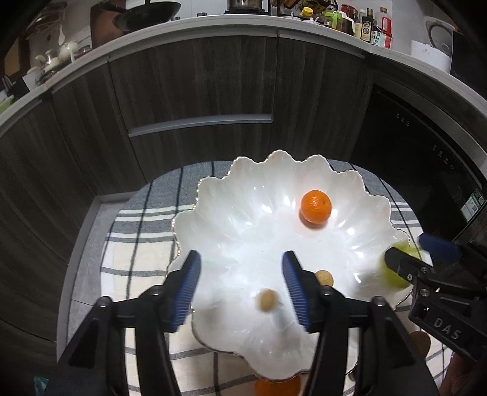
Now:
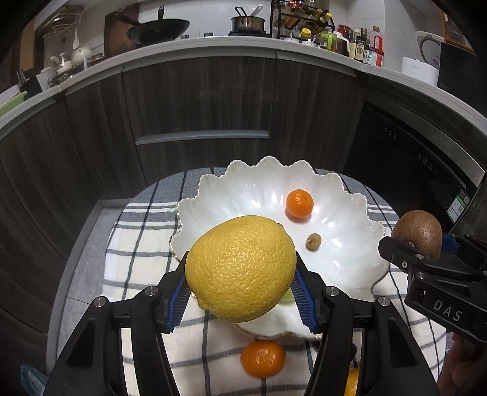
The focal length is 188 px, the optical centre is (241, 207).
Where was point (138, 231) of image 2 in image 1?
[132, 244]
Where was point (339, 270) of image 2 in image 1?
[359, 284]
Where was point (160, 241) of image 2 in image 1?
[157, 257]
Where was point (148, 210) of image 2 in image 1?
[142, 218]
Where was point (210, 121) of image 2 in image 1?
[208, 107]
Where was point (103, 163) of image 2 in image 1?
[97, 159]
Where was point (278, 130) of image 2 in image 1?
[282, 113]
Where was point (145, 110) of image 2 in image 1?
[135, 100]
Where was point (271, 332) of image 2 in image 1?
[290, 372]
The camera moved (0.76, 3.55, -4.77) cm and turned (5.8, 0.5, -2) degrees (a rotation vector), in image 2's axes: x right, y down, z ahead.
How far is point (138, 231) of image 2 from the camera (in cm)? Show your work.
In image 1: (132, 244)
Lens distortion: too large to triangulate
Depth by eye ≈ 28.6 cm
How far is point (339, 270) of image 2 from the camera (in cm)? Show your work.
In image 1: (359, 284)
Lens distortion: too large to triangulate
Depth by eye ≈ 23.4 cm
